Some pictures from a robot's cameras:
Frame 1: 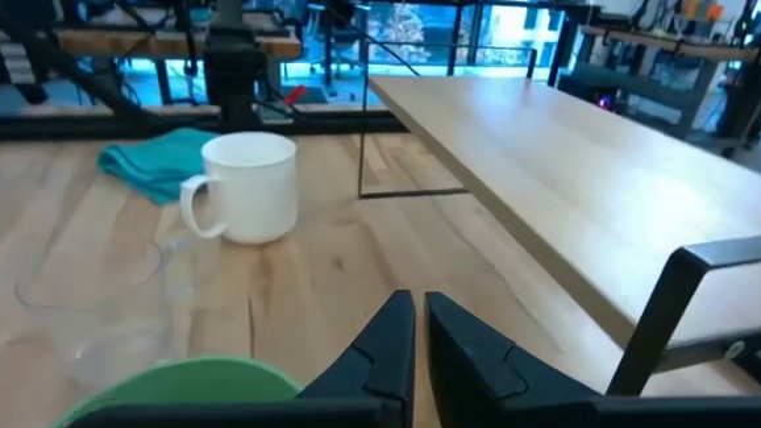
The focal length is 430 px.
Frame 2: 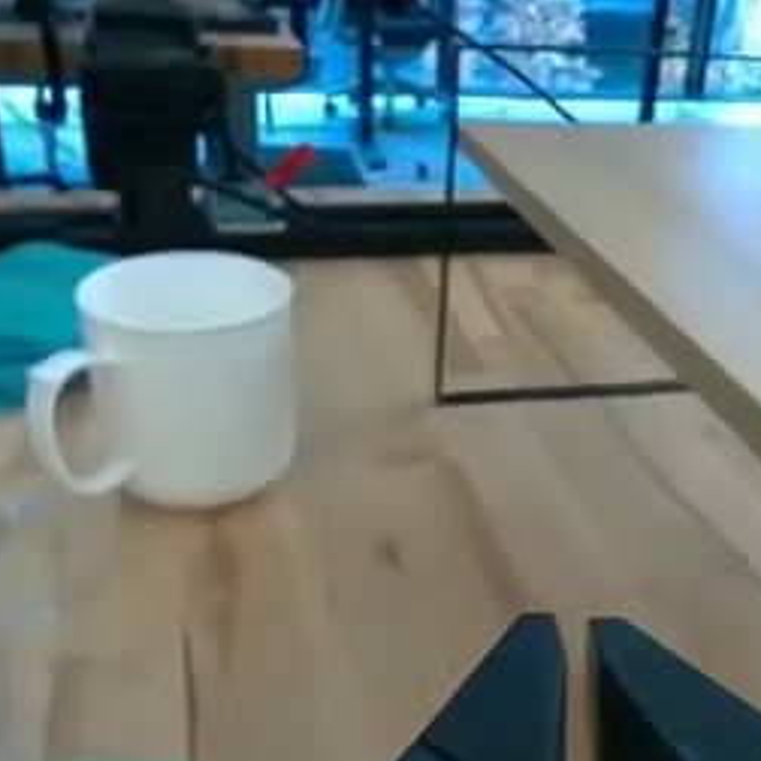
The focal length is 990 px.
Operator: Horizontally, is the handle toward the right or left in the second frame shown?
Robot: left
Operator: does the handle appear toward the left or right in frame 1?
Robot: left
